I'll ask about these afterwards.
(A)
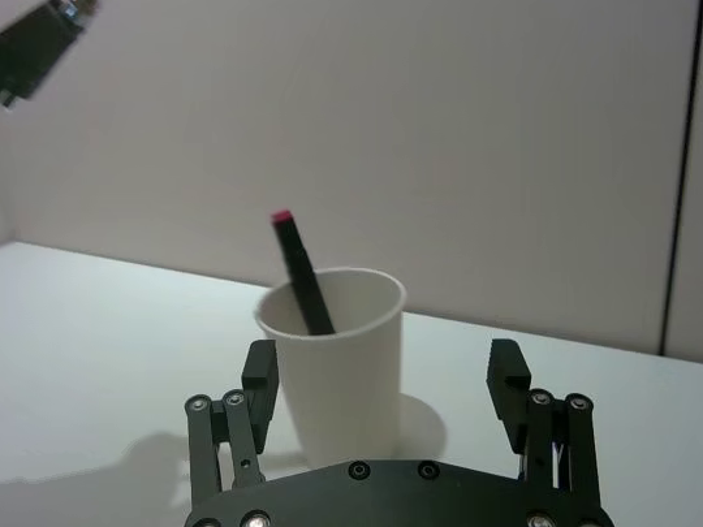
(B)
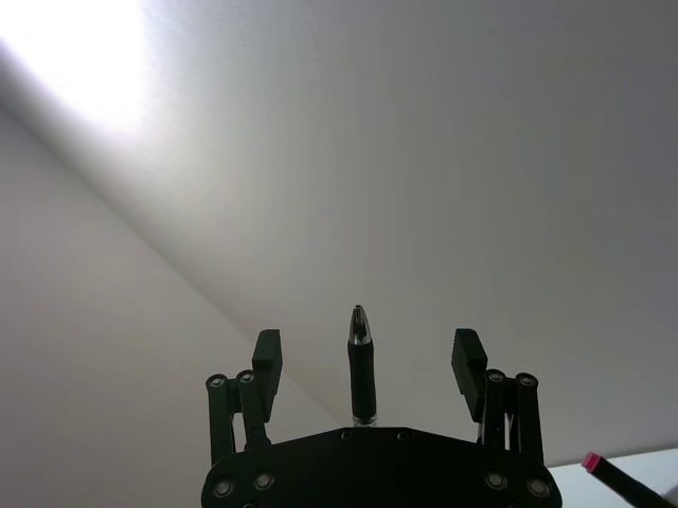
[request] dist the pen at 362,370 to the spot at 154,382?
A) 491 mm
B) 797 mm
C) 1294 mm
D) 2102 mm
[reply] B
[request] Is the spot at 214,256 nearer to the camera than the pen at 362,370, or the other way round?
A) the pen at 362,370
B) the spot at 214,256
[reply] A
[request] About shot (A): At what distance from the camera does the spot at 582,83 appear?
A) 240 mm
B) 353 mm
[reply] B
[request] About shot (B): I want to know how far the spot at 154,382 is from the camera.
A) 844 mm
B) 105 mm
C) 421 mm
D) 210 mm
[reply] A
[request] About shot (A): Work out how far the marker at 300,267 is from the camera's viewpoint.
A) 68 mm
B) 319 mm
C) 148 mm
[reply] B
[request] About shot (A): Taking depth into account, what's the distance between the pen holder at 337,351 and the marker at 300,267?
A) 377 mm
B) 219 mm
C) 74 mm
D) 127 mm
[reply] C
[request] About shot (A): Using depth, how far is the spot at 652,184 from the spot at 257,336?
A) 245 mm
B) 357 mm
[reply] B
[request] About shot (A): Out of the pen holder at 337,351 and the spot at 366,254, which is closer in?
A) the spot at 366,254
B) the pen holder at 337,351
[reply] B
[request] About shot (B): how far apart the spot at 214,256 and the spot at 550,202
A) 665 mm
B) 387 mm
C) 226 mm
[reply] A
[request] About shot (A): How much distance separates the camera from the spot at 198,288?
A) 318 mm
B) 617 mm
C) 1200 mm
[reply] B
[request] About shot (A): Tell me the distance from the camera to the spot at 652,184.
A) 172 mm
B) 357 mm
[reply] B
